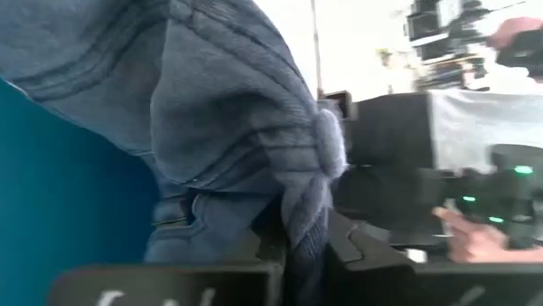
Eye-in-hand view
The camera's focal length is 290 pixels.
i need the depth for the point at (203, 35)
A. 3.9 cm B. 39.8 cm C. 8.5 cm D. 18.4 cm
C
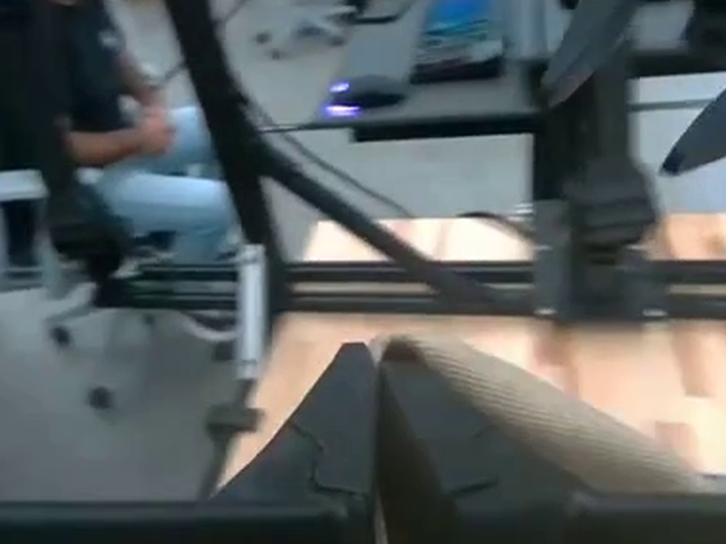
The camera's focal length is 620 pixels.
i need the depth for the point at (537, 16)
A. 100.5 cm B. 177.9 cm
A
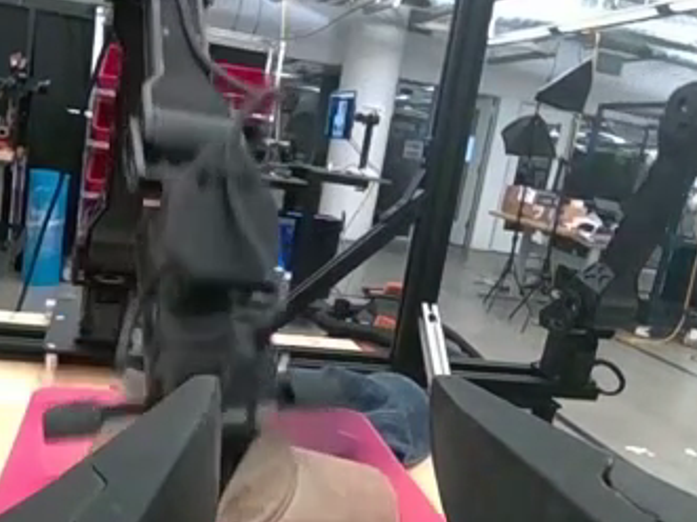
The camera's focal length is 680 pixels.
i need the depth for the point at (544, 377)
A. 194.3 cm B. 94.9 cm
B
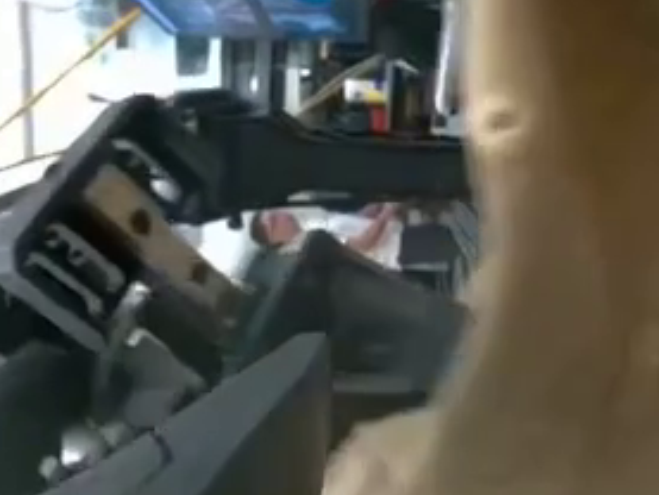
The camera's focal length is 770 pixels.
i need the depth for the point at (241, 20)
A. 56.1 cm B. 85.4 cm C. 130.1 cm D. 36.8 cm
C
